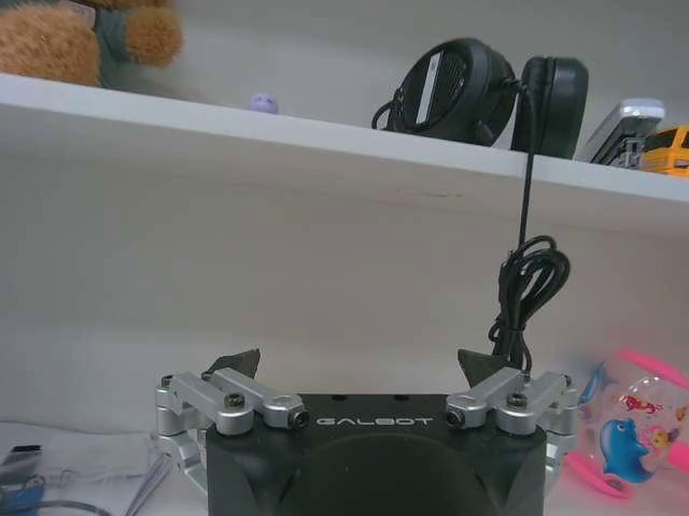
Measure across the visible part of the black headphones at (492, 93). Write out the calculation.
Actual size ≈ 14.4 cm
Opposite edges: (404, 80), (584, 108)
Apparent size = √((584 - 404)² + (108 - 80)²) = 182 px
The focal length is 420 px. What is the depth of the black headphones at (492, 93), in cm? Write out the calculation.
Depth = focal length · actual size / apparent size = 420 · 14.4 / 182 = 33.2 cm
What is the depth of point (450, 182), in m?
0.342
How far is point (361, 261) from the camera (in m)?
0.522
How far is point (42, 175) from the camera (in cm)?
46.9
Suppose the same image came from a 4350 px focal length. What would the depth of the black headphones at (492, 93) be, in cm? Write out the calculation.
Depth = focal length · actual size / apparent size = 4350 · 14.4 / 182 = 344.2 cm
